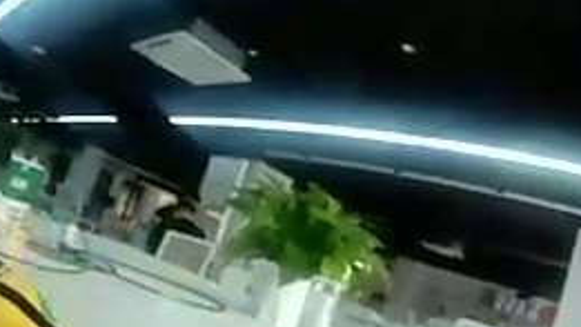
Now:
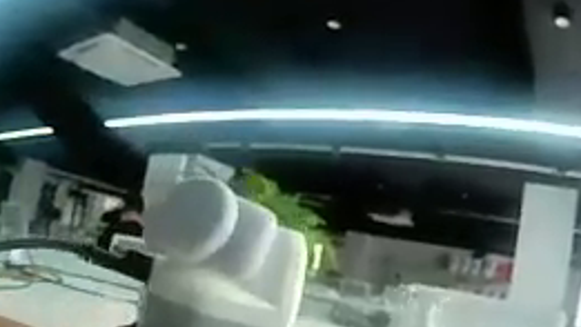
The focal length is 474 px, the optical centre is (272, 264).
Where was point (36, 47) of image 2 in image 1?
[109, 36]
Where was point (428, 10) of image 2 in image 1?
[501, 43]
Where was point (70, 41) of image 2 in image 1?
[144, 34]
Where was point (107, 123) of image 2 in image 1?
[172, 119]
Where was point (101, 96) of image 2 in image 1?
[169, 92]
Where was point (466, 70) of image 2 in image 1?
[533, 108]
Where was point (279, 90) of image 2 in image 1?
[346, 107]
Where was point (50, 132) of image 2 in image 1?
[114, 121]
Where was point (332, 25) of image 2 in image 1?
[406, 48]
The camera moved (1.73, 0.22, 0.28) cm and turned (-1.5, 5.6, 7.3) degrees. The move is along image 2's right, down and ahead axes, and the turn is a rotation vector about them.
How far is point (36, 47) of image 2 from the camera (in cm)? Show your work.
Same point in image 1: (109, 36)
Lens distortion: too large to triangulate
Depth ≈ 373.0 cm
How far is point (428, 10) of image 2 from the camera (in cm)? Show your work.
Same point in image 1: (501, 43)
Lens distortion: too large to triangulate
Depth ≈ 252.4 cm
